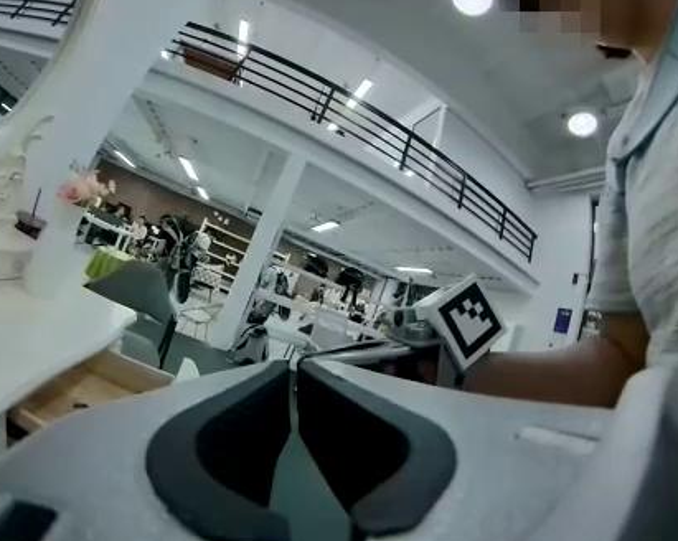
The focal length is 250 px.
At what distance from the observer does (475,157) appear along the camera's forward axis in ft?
14.434

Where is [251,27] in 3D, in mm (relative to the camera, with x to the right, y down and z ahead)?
(-1341, -4191, 2934)

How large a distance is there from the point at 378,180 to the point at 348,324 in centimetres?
186.4

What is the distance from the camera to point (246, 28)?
116.03 inches

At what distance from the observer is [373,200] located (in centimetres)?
338.6

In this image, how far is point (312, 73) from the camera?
2.821 meters

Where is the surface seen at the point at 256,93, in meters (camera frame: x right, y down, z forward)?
(-0.921, -2.107, 2.403)

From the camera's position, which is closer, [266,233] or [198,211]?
[266,233]

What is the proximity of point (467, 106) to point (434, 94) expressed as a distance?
701 millimetres

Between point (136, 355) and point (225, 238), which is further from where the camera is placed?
point (225, 238)

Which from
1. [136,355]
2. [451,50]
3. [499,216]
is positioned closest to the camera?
[136,355]

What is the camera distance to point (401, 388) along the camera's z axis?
85mm

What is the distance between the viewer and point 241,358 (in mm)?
2408

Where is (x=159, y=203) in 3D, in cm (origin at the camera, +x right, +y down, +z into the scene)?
(-438.6, -158.3, 498.6)

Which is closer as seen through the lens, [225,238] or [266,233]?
[266,233]

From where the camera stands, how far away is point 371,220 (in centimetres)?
422.5

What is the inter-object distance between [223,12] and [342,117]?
3093mm

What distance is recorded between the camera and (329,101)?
2958 mm

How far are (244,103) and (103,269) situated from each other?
2.617 metres

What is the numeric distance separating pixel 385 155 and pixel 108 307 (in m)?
3.650

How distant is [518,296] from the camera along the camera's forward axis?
5134 mm

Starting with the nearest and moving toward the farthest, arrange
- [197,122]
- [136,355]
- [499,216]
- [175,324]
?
1. [136,355]
2. [175,324]
3. [197,122]
4. [499,216]

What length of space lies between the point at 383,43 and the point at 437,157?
2099 mm
